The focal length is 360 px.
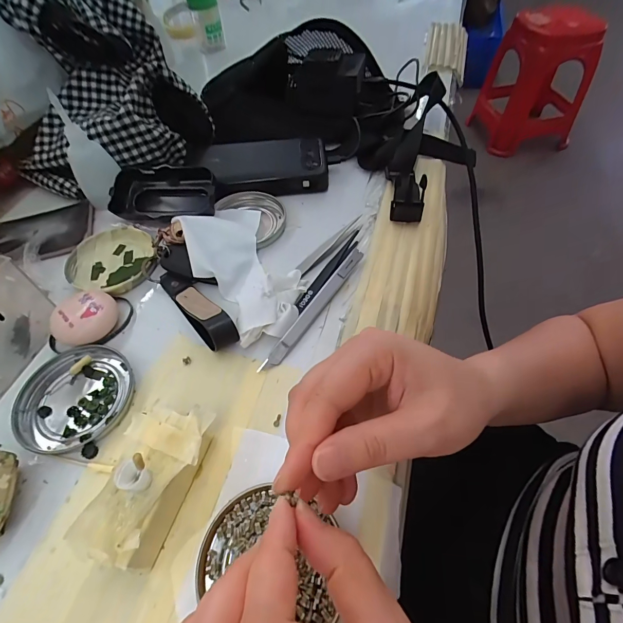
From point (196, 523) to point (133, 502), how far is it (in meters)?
0.041

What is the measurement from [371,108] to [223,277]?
0.328 meters

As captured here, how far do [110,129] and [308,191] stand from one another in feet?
0.671

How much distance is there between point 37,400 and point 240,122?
1.173 ft

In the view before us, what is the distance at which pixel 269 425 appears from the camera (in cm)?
24.6

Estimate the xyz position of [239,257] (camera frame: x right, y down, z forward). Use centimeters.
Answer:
(-6.5, -4.9, 32.6)

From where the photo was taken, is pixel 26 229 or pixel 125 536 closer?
pixel 125 536

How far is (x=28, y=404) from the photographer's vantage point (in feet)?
0.852

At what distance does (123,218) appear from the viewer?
1.194 feet

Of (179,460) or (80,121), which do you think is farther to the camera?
(80,121)

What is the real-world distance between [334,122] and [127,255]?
0.278 meters

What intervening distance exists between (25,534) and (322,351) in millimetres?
217

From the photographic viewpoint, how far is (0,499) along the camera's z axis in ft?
0.680

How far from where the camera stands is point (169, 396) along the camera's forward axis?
26.0 centimetres

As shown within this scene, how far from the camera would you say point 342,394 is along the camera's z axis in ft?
0.547

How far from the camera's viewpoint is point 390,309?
0.289 metres

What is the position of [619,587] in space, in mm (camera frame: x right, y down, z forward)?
(145, 130, 168)

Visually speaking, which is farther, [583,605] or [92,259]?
[92,259]

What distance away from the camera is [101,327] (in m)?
0.281

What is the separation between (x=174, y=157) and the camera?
1.324 feet

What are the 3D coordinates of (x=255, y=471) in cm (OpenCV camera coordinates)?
(-3.5, 10.2, 22.7)

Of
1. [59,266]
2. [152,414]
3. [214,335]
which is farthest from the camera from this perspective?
[59,266]

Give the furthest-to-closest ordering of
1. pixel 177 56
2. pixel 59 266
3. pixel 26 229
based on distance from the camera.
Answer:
pixel 177 56 > pixel 26 229 > pixel 59 266
